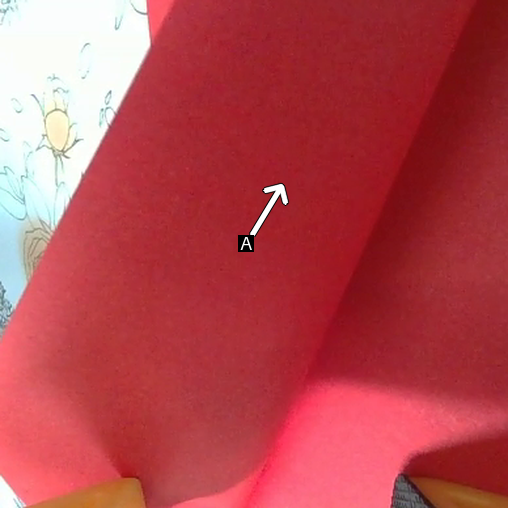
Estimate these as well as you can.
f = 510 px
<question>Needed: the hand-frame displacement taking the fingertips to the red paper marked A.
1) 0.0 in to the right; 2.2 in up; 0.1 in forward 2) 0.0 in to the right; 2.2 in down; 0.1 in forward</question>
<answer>1</answer>
